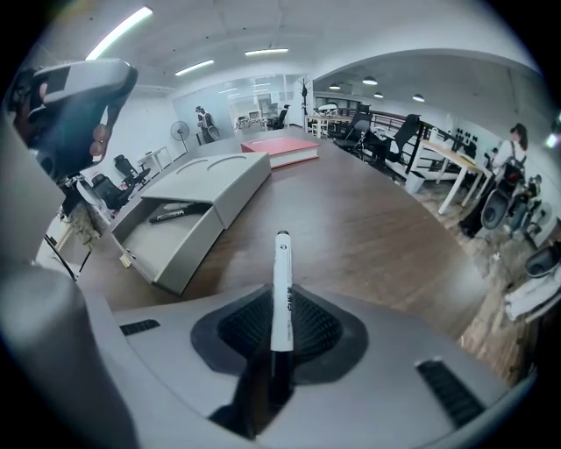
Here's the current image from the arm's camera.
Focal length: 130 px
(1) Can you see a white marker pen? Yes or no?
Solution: yes
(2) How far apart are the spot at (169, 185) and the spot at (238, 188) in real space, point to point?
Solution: 15.2 centimetres
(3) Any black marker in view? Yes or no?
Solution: yes
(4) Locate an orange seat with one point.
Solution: orange seat not found
